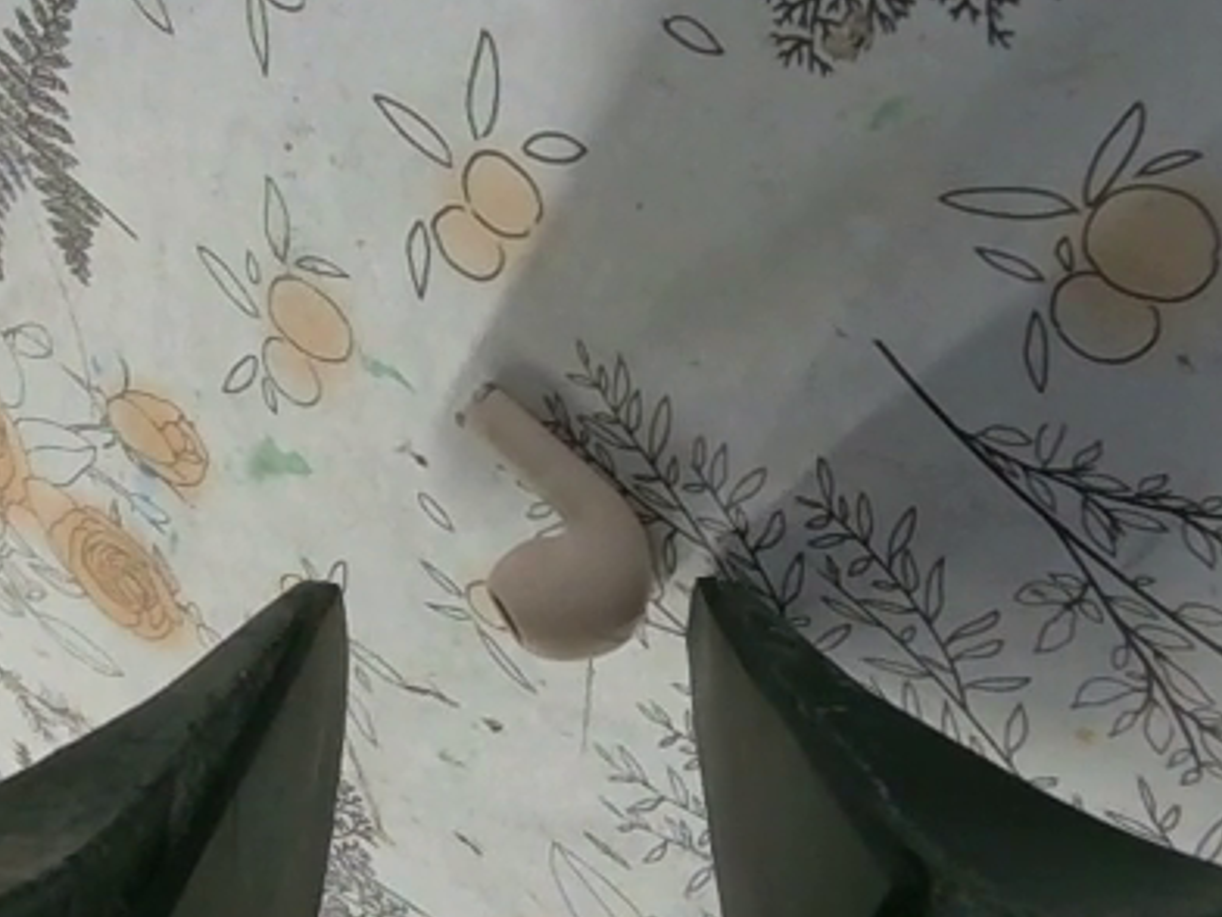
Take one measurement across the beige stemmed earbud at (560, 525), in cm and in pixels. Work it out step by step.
Actual span ≈ 2.5 cm
Edges: (556, 437), (568, 658)
Apparent span = sqrt((568 - 556)^2 + (658 - 437)^2) = 221 px
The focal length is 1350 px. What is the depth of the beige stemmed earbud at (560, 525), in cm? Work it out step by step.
Depth = focal length * actual span / apparent span = 1350 * 2.5 / 221 = 15.3 cm
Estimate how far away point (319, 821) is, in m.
0.13
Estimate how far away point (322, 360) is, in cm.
16.5
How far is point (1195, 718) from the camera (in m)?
0.12
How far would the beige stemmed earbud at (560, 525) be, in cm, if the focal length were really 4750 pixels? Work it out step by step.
Depth = focal length * actual span / apparent span = 4750 * 2.5 / 221 = 53.7 cm
